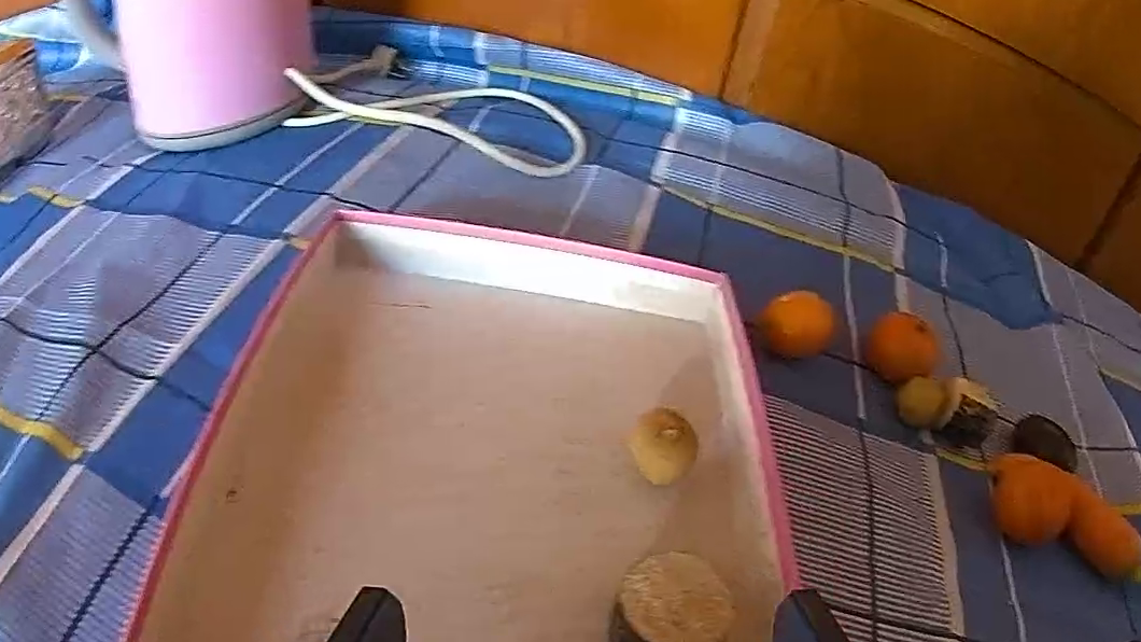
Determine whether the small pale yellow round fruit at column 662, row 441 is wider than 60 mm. no
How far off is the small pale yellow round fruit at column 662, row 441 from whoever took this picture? The z-distance from the camera to the small pale yellow round fruit at column 662, row 441 is 233 mm.
